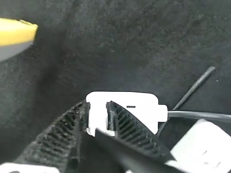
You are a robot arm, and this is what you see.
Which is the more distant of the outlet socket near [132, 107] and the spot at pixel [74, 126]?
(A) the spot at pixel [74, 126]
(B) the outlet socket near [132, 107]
(B)
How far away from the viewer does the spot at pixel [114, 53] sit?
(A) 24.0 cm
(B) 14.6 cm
(B)
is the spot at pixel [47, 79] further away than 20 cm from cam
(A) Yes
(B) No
(B)
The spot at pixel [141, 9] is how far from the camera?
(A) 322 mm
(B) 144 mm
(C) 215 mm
(B)
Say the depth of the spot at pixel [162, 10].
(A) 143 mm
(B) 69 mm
(A)
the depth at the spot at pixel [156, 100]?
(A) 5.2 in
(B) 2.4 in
(A)
